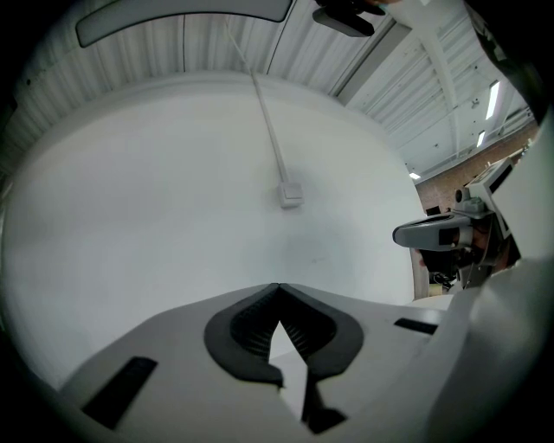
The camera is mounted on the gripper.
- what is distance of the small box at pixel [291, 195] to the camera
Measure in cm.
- 45.5 cm
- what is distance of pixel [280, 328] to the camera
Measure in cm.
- 37.3 cm
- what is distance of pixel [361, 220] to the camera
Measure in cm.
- 61.9 cm
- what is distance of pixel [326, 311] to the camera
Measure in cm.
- 6.3 cm
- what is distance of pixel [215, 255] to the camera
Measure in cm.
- 36.9 cm
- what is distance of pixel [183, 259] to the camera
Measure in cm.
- 33.3 cm
